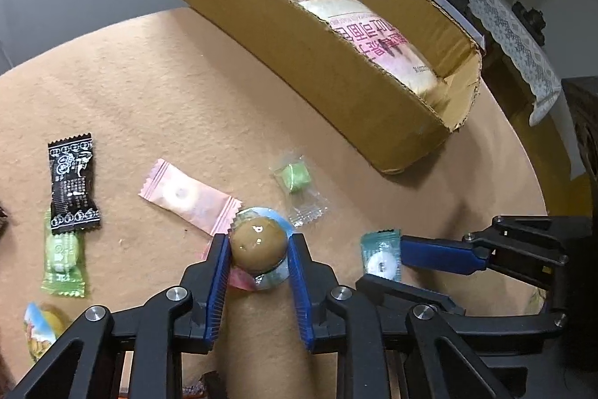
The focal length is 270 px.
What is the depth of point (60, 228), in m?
0.11
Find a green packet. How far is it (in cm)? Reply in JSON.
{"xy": [63, 274], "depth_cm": 9.9}
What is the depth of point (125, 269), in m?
0.11
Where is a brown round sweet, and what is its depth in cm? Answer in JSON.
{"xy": [258, 242], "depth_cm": 11.7}
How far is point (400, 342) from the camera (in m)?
0.06
